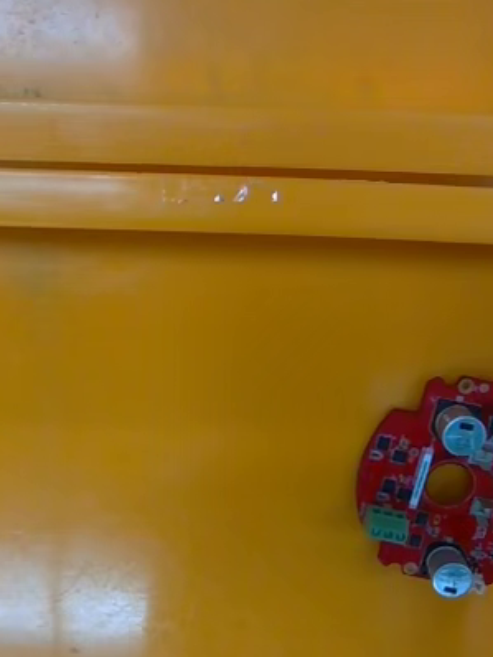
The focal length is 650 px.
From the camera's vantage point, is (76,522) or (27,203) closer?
(27,203)

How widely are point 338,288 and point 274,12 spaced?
0.10 metres

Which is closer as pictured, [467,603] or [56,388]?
[56,388]

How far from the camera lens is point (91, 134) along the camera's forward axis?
17.1 cm

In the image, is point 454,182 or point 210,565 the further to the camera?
point 210,565

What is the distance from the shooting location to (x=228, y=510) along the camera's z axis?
27.0 cm

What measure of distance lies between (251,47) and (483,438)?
165 mm

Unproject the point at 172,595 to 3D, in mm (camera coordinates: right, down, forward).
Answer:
(-33, 118, 277)

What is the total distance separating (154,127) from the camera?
0.567ft

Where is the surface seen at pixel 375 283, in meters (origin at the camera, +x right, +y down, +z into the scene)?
(0.049, -0.017, 0.254)

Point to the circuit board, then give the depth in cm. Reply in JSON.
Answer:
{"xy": [469, 484], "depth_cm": 27.4}

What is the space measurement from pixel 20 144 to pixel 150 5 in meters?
0.09

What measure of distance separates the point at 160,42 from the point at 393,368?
0.15m

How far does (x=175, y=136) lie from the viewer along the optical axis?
174 mm

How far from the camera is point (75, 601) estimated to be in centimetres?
27.3

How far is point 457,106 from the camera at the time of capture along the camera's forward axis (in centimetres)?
24.2

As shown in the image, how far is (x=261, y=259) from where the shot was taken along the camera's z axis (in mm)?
247

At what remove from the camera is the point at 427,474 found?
0.878 ft
